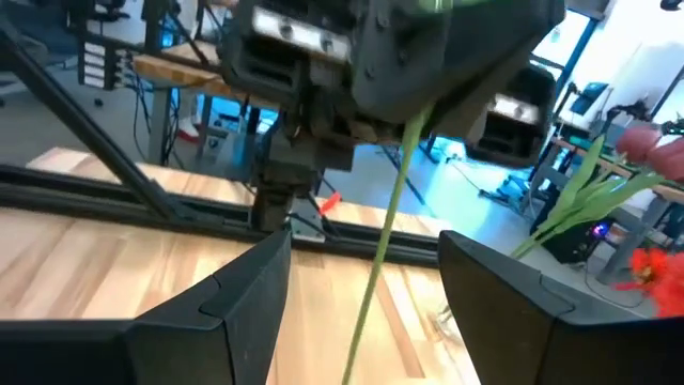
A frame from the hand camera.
* **the maroon tulip at pixel (639, 138) horizontal offset from tool tip:** 0.30 metres right
* **fingertip approach distance the maroon tulip at pixel (639, 138):** 0.26 metres
